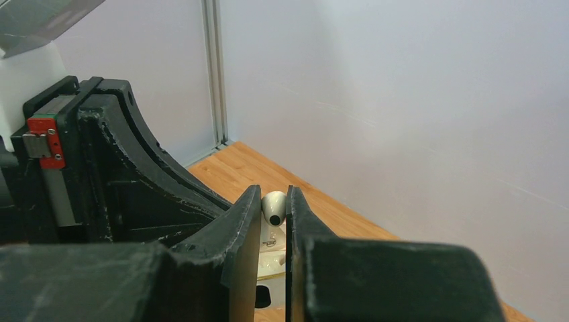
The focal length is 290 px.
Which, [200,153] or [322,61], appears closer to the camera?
[322,61]

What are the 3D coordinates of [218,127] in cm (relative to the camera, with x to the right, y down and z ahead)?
(-19.5, -9.7, 88.9)

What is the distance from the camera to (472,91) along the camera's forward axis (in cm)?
42.3

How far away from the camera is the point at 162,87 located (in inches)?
27.56

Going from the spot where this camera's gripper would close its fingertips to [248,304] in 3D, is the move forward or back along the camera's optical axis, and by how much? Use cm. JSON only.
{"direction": "back", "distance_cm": 4.7}

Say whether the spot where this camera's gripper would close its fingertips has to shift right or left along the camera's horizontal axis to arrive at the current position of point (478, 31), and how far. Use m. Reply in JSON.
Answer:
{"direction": "right", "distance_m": 0.275}

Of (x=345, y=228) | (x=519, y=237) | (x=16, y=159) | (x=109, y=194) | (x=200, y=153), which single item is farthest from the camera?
(x=200, y=153)

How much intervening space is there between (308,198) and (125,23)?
552 mm

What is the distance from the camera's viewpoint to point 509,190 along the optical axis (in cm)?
44.8

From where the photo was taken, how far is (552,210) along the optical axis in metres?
0.42

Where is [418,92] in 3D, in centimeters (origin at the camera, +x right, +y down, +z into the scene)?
(22.7, -11.0, 47.6)

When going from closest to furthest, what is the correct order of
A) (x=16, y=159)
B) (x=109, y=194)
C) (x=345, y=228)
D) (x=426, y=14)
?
1. (x=16, y=159)
2. (x=109, y=194)
3. (x=426, y=14)
4. (x=345, y=228)

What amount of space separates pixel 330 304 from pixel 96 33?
0.68 metres

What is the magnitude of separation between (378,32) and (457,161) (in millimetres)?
254

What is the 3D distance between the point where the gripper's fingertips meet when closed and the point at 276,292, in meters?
0.07

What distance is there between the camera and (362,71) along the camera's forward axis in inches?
20.60

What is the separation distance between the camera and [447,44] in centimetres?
42.0

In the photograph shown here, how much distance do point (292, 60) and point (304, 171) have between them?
28.0 centimetres

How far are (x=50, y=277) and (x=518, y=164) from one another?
0.55 m

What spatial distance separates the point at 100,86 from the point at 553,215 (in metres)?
0.58

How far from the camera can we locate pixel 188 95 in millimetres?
768

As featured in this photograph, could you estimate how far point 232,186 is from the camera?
2.412 ft

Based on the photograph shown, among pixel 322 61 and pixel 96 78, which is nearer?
pixel 96 78

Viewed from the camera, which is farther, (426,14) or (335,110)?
(335,110)

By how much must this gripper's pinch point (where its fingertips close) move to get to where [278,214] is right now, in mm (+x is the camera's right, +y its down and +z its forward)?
(5, 8, -13)

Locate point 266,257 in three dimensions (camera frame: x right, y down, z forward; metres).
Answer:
(-0.009, 0.057, 0.167)

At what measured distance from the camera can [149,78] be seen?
2.178ft
